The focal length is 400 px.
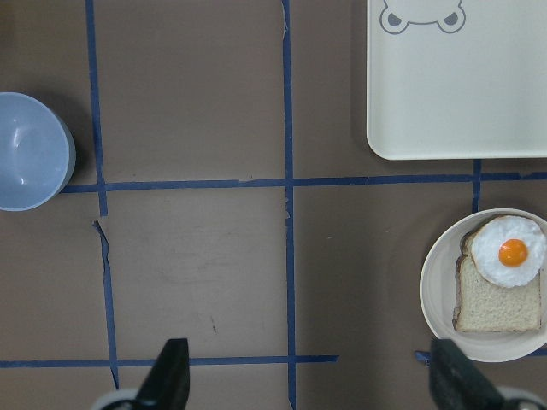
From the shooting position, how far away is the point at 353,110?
1.630 feet

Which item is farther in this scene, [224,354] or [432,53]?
[224,354]

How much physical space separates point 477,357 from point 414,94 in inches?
13.57

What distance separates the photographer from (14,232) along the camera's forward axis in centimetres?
51.4

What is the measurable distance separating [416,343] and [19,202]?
0.54m

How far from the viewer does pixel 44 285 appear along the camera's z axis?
0.52m

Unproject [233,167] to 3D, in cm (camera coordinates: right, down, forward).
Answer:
(-5.4, -4.9, 50.5)

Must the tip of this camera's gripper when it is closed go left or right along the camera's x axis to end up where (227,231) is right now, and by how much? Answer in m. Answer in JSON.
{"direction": "left", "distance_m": 0.075}

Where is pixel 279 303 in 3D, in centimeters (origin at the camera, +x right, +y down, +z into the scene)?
(0.5, 12.8, 52.3)

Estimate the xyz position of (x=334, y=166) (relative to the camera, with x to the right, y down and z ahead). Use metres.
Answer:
(0.075, -0.051, 0.504)

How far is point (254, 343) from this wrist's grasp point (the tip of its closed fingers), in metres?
0.39

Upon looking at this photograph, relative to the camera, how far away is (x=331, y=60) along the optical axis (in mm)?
490

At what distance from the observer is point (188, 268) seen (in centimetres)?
51.8

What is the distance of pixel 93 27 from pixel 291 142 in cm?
28.2

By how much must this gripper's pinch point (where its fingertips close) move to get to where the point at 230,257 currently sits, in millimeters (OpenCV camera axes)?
(-72, 9, 357)

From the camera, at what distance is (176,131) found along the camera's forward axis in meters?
0.50

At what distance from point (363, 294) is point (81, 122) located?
423 mm

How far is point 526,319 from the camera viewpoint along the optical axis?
50.3 cm

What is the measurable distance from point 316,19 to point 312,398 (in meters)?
0.49

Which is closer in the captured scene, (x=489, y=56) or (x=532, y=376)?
(x=489, y=56)

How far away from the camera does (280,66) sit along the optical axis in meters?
0.49

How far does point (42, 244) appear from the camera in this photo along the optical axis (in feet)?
1.69

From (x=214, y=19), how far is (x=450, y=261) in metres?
0.43

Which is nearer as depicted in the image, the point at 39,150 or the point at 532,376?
the point at 39,150

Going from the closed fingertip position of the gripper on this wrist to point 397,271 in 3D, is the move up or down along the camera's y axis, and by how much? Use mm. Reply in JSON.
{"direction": "down", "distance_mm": 27}
